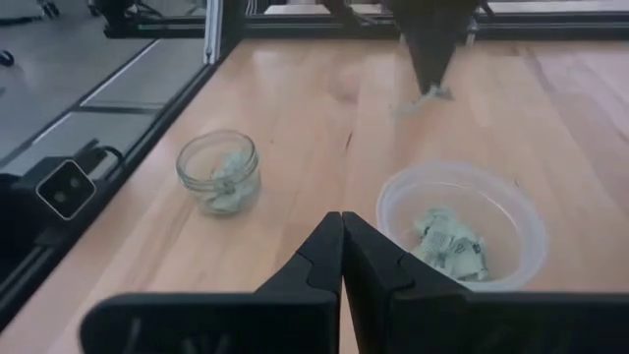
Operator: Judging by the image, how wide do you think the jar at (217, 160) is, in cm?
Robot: 6.4 centimeters
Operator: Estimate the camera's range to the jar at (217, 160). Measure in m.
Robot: 0.298 meters
